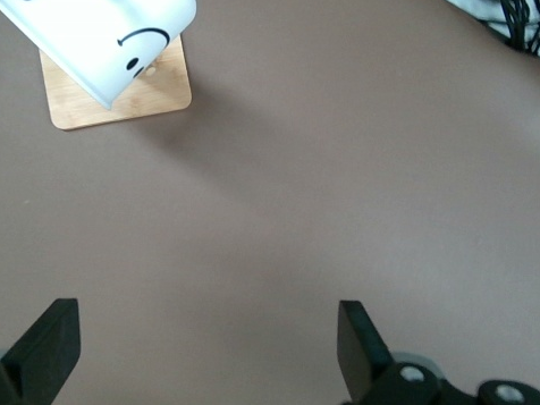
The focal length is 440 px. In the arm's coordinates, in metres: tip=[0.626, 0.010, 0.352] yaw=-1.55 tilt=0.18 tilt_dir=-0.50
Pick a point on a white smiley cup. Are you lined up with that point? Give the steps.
White smiley cup: pixel (102, 33)
Spot straight below the gripper: (200, 233)
Offset right in the picture ≈ -0.052 m
Offset up in the picture ≈ 0.133 m
Picture right, in the arm's axes = (cos(yaw), sin(yaw)) = (cos(-1.55), sin(-1.55)) = (0.021, -1.000)
Picture up, in the arm's axes = (-sin(yaw), cos(yaw)) = (1.000, 0.021)
Move = offset right × picture right + offset up × picture up = -0.052 × (0.021, -1.000) + 0.133 × (1.000, 0.021) = (0.132, 0.055) m
Target = tip + move = (0.626, 0.010) + (0.132, 0.055) = (0.758, 0.065) m
Length of the move = √(0.132² + 0.055²) = 0.143 m
Lined up (within 0.02 m)? 0.143 ≥ 0.02, so no
